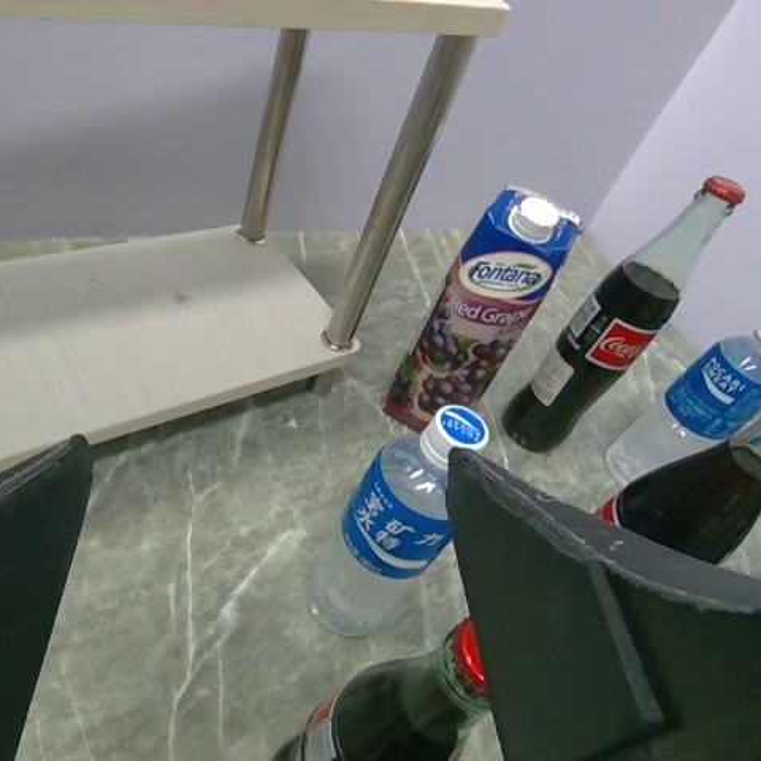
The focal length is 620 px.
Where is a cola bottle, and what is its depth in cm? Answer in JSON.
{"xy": [633, 302], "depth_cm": 48.7}
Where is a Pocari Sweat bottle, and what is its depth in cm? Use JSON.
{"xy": [393, 527], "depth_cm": 34.5}
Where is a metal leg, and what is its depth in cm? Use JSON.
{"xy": [290, 46], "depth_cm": 49.5}
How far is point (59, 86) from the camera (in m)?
0.562
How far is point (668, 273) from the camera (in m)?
0.477
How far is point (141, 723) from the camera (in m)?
0.380
